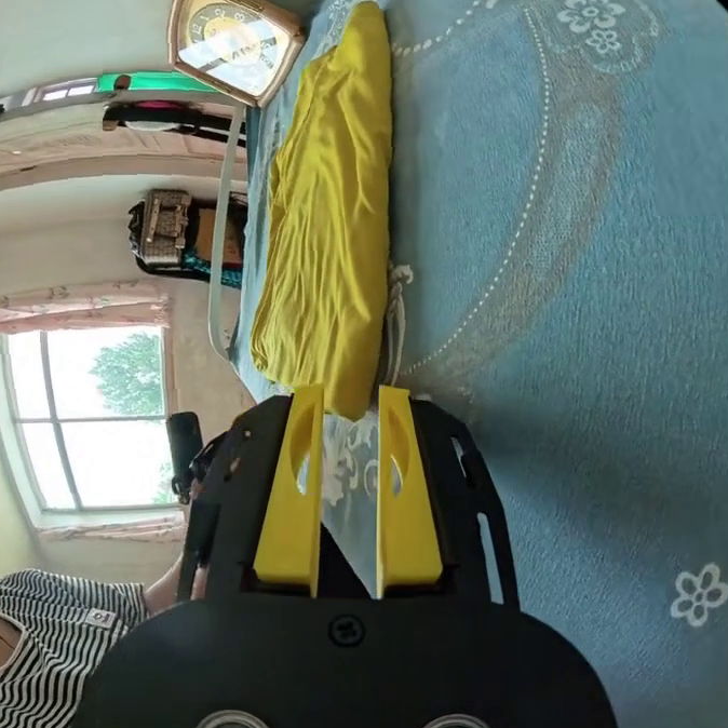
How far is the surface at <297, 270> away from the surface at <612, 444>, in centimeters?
~34 cm
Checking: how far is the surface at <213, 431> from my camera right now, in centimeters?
~311 cm
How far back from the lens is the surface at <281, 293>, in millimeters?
~391 mm
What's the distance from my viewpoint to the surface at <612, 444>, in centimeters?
~9 cm
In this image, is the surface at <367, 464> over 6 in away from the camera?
yes
